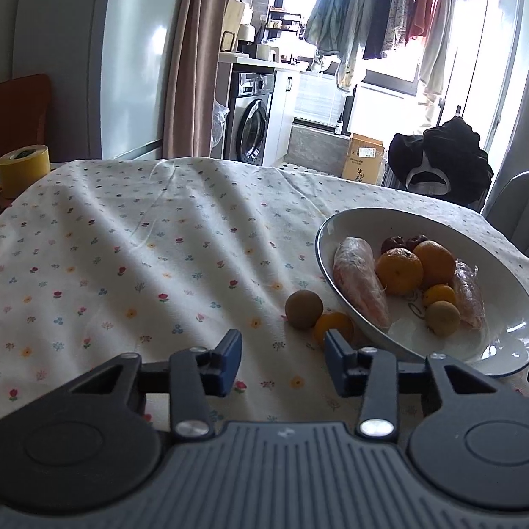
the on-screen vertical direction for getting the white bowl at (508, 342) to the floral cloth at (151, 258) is up
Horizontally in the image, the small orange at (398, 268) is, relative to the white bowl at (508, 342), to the left.
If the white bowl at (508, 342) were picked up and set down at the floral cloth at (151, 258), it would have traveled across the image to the left.
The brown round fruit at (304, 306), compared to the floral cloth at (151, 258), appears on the right side in the image.
